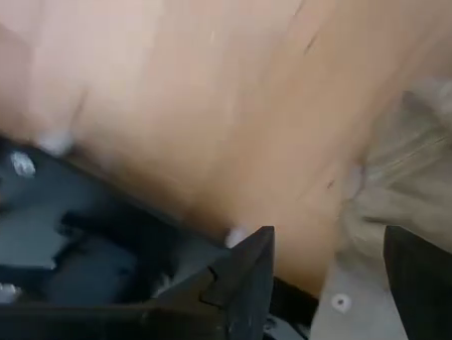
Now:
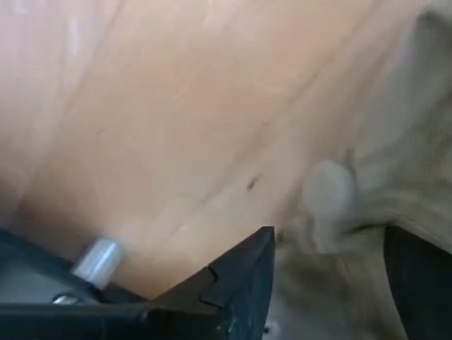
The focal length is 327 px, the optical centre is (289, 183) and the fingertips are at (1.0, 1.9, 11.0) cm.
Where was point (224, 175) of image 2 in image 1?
[311, 180]
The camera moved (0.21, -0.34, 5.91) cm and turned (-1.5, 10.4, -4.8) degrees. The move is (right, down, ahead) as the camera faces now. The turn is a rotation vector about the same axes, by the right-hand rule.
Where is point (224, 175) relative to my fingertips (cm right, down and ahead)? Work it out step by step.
In image 1: (311, 180)
Lens distortion: small
With the camera's turn undone = (311, 180) rotated by (1.5, -10.4, 4.8) degrees = (252, 171)
Parallax in x = 252 − 224 = 28 px
Pixels from centre = 252 − 289 = -37 px
Depth = (focal length × move right − pixels from centre × move ahead) / parallax = (327 × 0.21 − (-37) × 5.91) / 28 = (68.67 − (-218.67)) / 28 = 287.34 / 28 = 10.3 cm
Right of the camera = (x − centre x) × depth / focal length = (224 − 289) × 10.3 / 327 = -2.0 cm
Down from the camera = (y − centre y) × depth / focal length = (175 − 183) × 10.3 / 327 = -0.3 cm
Offset = (right, down, depth) − fingertips = (-2.0, -0.3, 10.3) − (1.0, 1.9, 11.0) = (-3.0, -2.2, -0.7) cm
Between the fingers? no
